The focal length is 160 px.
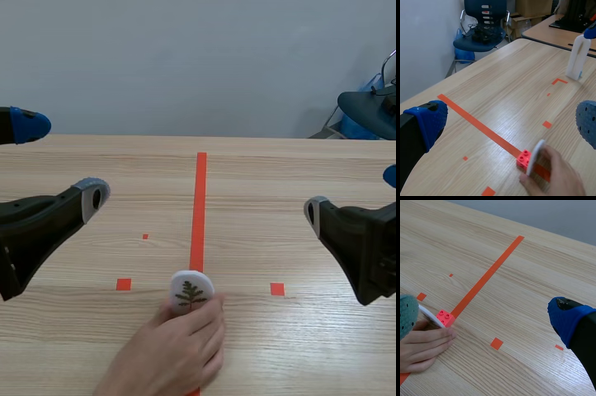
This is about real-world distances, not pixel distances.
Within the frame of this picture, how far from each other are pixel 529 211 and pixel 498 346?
94.9cm

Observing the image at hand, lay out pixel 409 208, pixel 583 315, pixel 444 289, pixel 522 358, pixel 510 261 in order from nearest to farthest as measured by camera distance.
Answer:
pixel 583 315 → pixel 522 358 → pixel 444 289 → pixel 510 261 → pixel 409 208

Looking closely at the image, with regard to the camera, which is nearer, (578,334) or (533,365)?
(578,334)

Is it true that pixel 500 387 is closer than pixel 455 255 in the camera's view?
Yes

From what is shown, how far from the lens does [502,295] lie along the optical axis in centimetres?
37.6

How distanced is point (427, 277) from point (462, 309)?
0.469ft

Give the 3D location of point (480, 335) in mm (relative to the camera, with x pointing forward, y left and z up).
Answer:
(325, 36, -76)

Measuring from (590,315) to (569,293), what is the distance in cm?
31.8

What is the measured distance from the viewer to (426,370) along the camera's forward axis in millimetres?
290

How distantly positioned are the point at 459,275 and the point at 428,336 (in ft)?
0.623

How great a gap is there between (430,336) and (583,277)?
372 millimetres

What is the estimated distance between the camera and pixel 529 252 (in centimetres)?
45.3

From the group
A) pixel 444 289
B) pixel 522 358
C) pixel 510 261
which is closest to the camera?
pixel 522 358

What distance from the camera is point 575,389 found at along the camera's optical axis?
26.7cm

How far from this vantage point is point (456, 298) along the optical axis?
0.376 meters

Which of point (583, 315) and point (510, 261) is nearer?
point (583, 315)

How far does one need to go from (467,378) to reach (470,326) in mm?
99

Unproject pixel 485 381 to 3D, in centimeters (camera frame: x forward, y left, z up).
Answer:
(27.8, 2.2, -14.6)

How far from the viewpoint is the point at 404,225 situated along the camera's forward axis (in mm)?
552

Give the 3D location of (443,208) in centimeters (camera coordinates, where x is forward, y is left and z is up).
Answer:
(60.1, 21.0, 34.1)

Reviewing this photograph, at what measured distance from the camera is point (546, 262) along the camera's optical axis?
1.409 ft

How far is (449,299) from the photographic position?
0.374 meters

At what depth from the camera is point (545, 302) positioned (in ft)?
1.186
